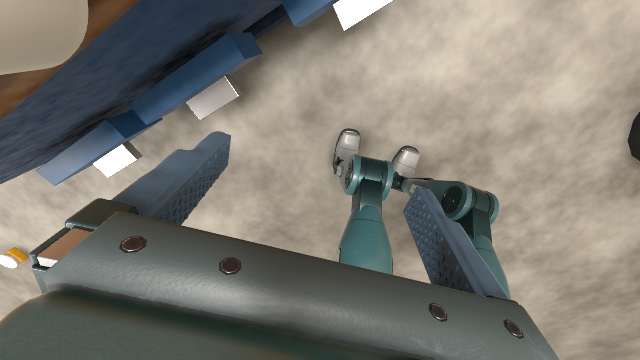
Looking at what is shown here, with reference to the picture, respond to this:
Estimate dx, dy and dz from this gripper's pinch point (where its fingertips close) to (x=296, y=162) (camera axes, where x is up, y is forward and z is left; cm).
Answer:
(7.5, 99.2, 10.7)

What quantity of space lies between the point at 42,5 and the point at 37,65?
0.129 feet

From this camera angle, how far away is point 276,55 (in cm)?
93.0

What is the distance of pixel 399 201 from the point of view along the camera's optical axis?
1.227 m

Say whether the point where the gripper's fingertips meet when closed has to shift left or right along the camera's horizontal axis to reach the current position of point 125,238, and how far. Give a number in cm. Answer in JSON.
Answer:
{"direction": "left", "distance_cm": 4.4}

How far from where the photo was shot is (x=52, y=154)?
0.860 metres

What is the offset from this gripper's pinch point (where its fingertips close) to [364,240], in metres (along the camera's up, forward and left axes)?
(-0.121, 0.348, -0.085)

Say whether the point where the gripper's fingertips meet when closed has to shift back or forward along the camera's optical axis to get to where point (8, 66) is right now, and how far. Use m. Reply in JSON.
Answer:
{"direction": "back", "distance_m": 0.023}

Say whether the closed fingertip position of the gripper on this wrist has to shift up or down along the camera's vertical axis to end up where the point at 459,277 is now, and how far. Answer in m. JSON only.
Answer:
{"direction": "down", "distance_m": 0.041}

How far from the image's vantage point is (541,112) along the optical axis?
0.994 meters

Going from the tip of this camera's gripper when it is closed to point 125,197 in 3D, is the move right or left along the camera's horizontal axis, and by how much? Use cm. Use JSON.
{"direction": "left", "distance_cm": 6.4}

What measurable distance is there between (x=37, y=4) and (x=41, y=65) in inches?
1.63

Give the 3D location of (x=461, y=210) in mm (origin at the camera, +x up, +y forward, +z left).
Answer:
(-73, 616, -339)

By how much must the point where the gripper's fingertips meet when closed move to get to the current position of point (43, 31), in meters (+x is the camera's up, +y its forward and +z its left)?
(0.072, -0.023, 0.141)

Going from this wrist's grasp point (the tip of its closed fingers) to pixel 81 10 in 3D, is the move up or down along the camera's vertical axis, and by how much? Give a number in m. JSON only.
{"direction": "up", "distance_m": 0.092}

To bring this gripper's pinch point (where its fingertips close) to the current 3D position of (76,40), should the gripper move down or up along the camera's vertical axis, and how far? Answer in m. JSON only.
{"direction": "up", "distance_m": 0.079}

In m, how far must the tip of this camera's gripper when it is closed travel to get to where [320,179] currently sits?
1.031

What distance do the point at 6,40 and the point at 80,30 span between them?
39mm

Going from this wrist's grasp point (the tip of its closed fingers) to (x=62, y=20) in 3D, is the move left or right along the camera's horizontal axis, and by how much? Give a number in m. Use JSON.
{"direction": "left", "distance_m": 0.137}

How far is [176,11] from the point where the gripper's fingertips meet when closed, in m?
0.404
